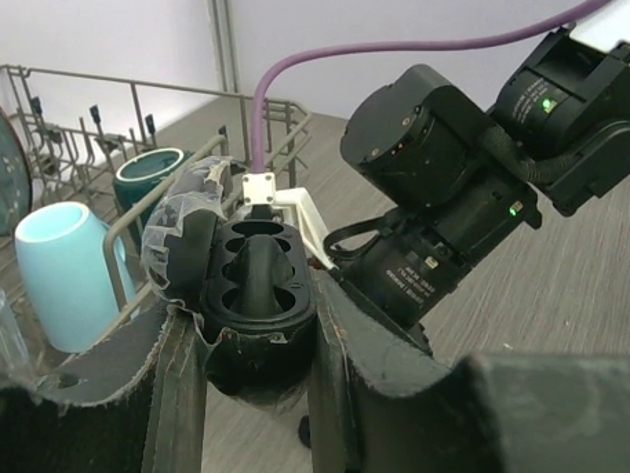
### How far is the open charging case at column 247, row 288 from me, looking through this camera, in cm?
10.8 cm

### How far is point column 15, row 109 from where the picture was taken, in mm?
673 mm

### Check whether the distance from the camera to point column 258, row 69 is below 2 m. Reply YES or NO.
YES

